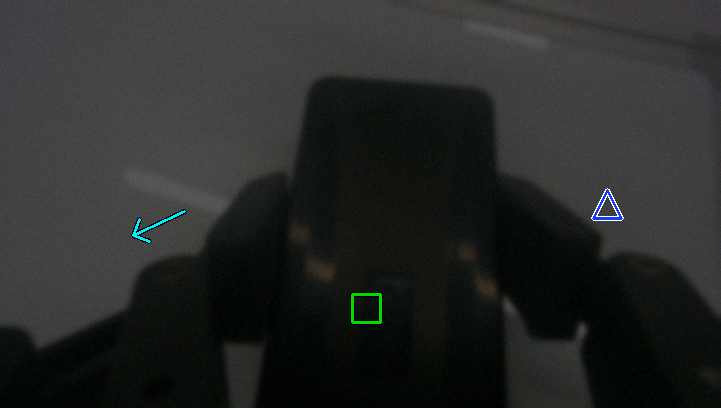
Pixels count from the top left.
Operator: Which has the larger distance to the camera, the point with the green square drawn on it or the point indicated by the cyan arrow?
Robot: the point indicated by the cyan arrow
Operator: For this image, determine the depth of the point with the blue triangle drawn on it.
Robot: 12cm
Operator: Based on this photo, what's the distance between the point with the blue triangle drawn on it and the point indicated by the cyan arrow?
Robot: 15cm
